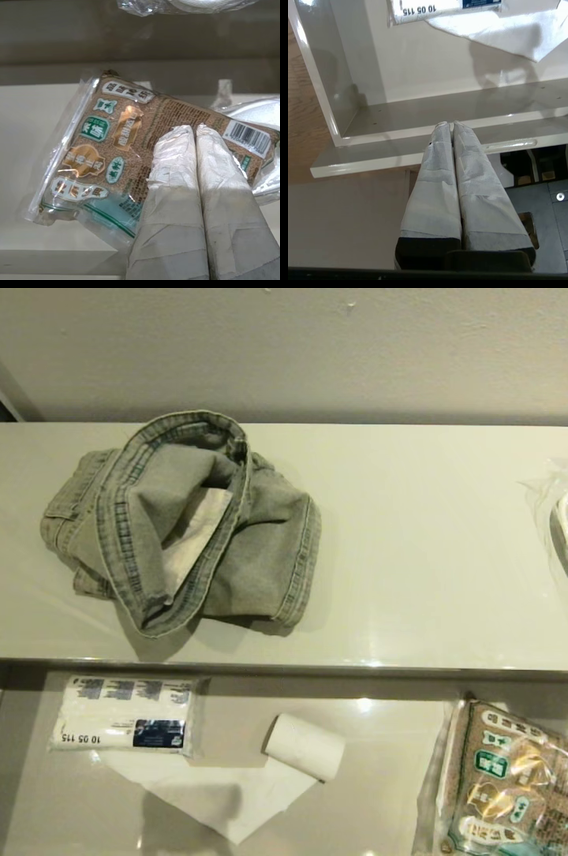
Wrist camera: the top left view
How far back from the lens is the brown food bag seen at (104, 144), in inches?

~14.2 in

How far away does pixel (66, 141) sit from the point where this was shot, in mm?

~386 mm

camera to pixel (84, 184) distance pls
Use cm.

~35.4 cm

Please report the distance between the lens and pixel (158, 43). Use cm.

~40.1 cm

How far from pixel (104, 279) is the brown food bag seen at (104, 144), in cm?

~14.7 cm

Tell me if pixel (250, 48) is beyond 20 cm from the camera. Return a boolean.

True

